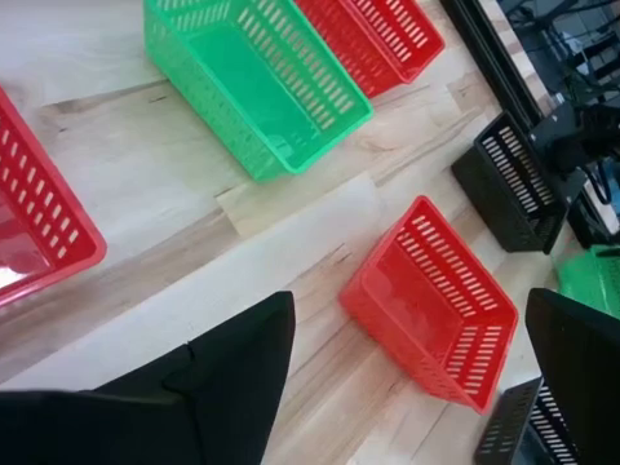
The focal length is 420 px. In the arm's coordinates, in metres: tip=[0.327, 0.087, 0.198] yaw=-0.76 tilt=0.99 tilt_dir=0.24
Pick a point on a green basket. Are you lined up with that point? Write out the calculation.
Green basket: pixel (240, 52)
Where the gripper would land if it went straight down: (177, 376)
Offset right in the picture ≈ -0.001 m
Offset up in the picture ≈ 0.264 m
Picture right, in the arm's axes = (cos(yaw), sin(yaw)) = (cos(-0.76), sin(-0.76)) = (0.725, -0.689)
Picture up, in the arm's axes = (-sin(yaw), cos(yaw)) = (0.689, 0.725)
Move = offset right × picture right + offset up × picture up = -0.001 × (0.725, -0.689) + 0.264 × (0.689, 0.725) = (0.181, 0.192) m
New position = tip + move = (0.327, 0.087) + (0.181, 0.192) = (0.508, 0.279) m
Length of the move = √(0.181² + 0.192²) = 0.264 m
Lined up (within 0.02 m)? 0.264 ≥ 0.02, so no
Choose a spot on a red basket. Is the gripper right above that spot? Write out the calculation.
Red basket: pixel (424, 297)
Where the gripper would land if it went straight down: (177, 376)
Offset right in the picture ≈ 0.208 m
Offset up in the picture ≈ 0.086 m
Picture right, in the arm's axes = (cos(yaw), sin(yaw)) = (cos(-0.76), sin(-0.76)) = (0.725, -0.689)
Picture up, in the arm's axes = (-sin(yaw), cos(yaw)) = (0.689, 0.725)
Move = offset right × picture right + offset up × picture up = 0.208 × (0.725, -0.689) + 0.086 × (0.689, 0.725) = (0.210, -0.081) m
New position = tip + move = (0.327, 0.087) + (0.210, -0.081) = (0.537, 0.006) m
Length of the move = √(0.210² + (-0.081)²) = 0.225 m
Lined up (within 0.02 m)? 0.225 ≥ 0.02, so no
